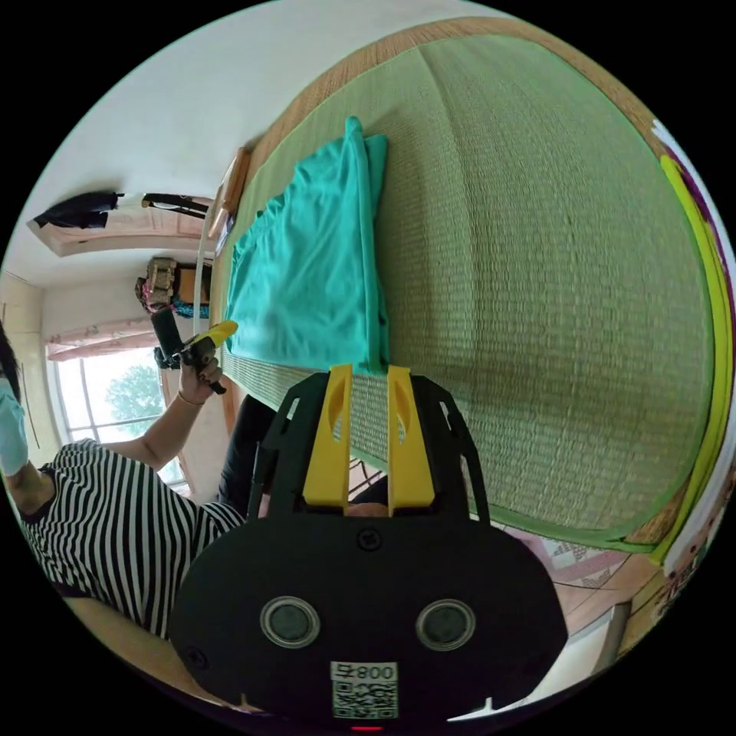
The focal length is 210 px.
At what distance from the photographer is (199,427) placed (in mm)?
2856

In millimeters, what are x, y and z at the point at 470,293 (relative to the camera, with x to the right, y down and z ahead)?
(87, -71, 167)

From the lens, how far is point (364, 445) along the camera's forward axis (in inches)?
10.10

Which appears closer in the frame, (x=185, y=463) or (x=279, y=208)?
(x=279, y=208)

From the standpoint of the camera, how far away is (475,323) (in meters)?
0.17

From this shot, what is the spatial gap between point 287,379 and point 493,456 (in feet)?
1.14

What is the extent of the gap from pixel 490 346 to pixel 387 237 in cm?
16.5

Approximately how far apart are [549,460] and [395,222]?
27.9 centimetres

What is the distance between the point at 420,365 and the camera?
0.21 metres

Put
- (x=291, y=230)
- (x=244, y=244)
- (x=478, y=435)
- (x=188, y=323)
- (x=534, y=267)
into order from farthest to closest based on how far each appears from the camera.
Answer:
(x=188, y=323) > (x=244, y=244) > (x=291, y=230) > (x=478, y=435) > (x=534, y=267)

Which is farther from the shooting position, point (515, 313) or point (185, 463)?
point (185, 463)

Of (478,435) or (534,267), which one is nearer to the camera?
(534,267)

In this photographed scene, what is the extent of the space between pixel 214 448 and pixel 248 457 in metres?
3.68

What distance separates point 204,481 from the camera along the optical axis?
117.02 inches

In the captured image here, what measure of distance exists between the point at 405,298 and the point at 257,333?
375mm

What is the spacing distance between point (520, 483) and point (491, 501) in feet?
0.11

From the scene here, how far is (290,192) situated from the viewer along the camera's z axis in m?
0.32

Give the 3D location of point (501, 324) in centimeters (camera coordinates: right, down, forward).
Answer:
(10.7, -4.1, 15.4)

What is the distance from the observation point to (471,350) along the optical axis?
0.568 feet

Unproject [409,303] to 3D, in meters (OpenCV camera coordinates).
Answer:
(0.041, -0.073, 0.212)

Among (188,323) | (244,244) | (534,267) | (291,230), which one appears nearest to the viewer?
(534,267)

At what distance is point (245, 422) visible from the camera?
531 millimetres

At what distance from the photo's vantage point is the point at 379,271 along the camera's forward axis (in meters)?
0.23
